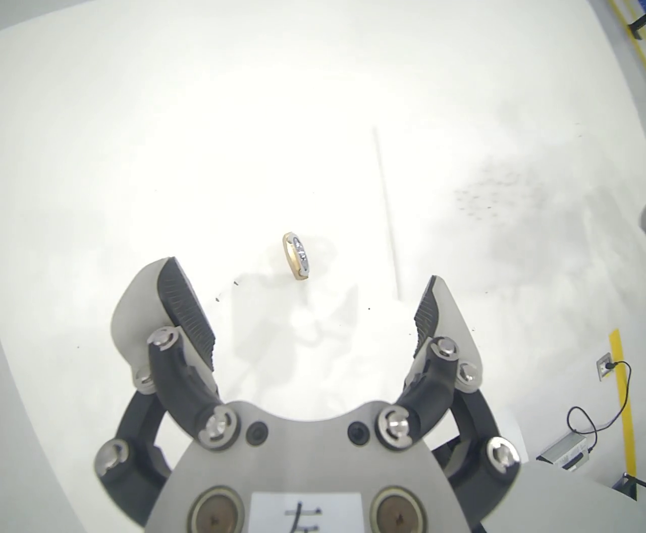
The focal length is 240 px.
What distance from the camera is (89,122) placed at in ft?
0.71

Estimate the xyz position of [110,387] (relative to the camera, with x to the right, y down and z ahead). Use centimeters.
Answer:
(-19.2, 11.4, 21.5)

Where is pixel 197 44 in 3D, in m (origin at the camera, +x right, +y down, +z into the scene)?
(-0.124, -0.233, 0.238)

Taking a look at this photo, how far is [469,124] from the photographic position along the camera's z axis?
29.0 centimetres

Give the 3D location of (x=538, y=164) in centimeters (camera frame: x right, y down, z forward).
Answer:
(30.2, -13.8, 30.8)

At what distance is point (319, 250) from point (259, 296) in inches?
3.06

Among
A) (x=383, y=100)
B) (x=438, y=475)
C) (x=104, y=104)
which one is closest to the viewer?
(x=438, y=475)

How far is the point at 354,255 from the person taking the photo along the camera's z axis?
10.26 inches

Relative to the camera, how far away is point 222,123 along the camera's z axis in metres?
0.24

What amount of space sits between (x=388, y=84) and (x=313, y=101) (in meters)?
0.10

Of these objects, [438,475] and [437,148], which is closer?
[438,475]

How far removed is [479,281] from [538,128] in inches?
9.44

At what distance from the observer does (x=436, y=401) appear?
0.07 m

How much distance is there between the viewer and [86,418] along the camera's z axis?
21.0cm

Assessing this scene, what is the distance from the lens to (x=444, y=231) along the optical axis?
27.9 cm

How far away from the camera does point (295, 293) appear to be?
0.818 ft

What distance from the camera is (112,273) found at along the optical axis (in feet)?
0.72

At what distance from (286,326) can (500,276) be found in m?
0.27

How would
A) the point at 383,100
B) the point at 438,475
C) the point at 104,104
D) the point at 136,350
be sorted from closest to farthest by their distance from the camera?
the point at 438,475 < the point at 136,350 < the point at 104,104 < the point at 383,100

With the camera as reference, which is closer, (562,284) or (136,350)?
(136,350)

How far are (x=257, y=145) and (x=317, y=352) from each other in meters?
0.22

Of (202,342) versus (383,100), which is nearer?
(202,342)

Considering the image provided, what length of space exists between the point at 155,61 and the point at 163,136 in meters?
0.08
